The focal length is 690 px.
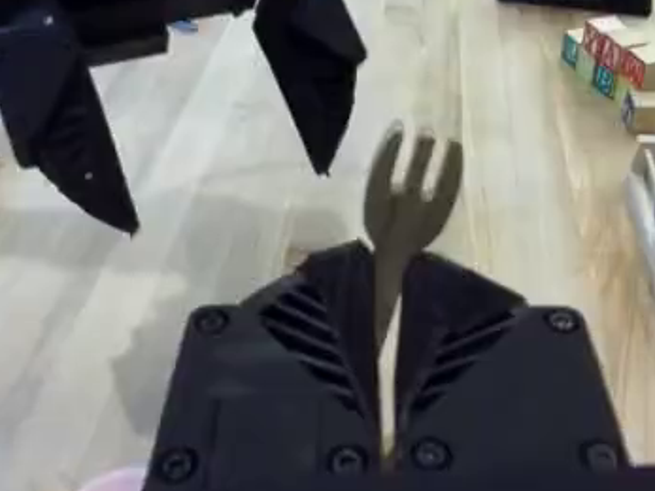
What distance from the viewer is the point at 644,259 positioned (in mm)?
509

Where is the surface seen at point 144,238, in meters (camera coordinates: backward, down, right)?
(-0.561, -0.006, -0.144)

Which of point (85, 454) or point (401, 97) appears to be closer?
point (85, 454)

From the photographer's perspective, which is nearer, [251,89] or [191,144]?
[191,144]

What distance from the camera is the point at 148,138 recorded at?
2.167 ft

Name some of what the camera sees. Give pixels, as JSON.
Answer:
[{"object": "fork", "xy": [410, 195]}]

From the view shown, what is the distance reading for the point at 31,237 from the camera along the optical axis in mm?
571

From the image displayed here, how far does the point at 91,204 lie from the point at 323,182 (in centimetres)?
29.9

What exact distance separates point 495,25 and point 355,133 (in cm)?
26.7

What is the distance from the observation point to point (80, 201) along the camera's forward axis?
31.8 centimetres

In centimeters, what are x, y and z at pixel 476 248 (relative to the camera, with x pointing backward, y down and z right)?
(-52.9, 0.2, 11.6)

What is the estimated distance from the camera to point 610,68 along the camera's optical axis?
0.649 metres

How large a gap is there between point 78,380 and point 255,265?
144 millimetres

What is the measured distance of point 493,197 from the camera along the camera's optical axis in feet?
1.868

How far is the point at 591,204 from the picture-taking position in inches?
21.89

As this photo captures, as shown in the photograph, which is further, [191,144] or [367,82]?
[367,82]

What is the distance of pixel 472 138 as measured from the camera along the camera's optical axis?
630mm

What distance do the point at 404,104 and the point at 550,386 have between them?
0.579 meters
